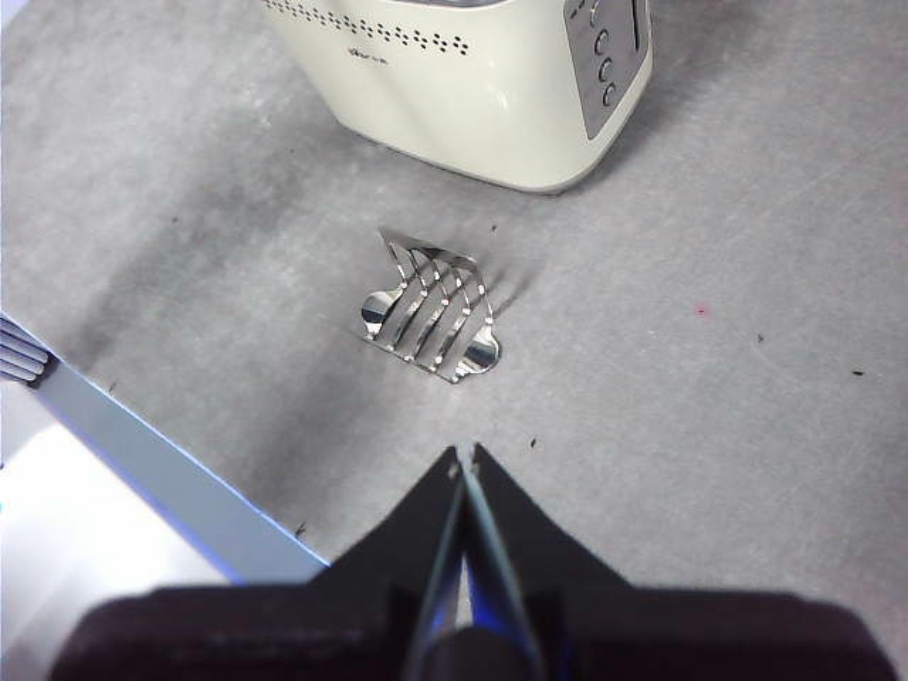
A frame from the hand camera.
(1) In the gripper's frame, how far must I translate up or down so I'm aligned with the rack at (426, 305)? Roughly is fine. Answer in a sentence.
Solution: You'd move 3 inches down.
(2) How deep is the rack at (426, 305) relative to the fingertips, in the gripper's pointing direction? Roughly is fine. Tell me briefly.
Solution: 13 inches or so.
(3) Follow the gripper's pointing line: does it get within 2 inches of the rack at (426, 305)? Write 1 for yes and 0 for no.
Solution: 0
